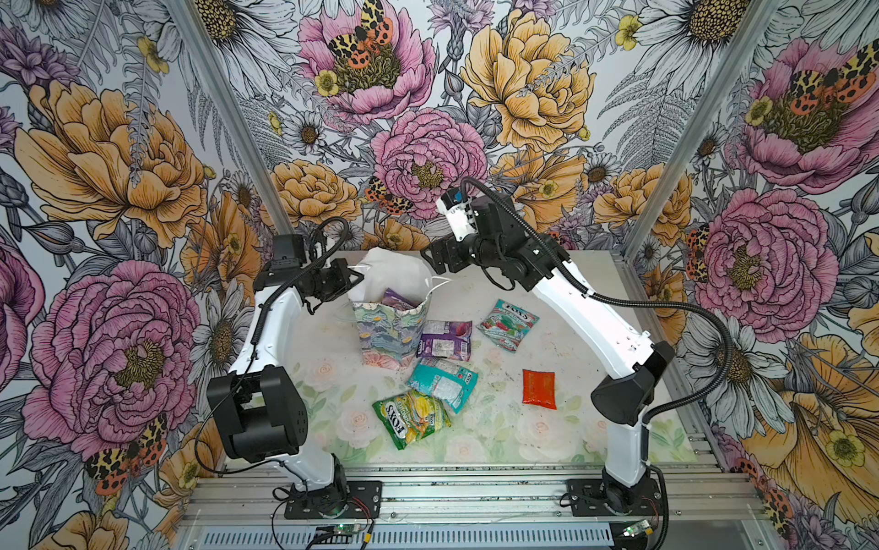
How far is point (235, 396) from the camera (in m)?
0.471
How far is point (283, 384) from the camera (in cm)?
44.4
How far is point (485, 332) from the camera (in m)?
1.004
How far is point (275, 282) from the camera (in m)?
0.593
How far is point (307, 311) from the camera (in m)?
0.694
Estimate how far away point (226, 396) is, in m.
0.421
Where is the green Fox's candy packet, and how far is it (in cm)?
(414, 412), 84.5 cm
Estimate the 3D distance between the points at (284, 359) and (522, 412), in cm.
60.3
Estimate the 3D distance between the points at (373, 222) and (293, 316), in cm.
66.1
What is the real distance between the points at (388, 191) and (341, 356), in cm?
51.5
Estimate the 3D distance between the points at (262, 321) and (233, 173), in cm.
60.0
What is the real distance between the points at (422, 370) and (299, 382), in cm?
33.4
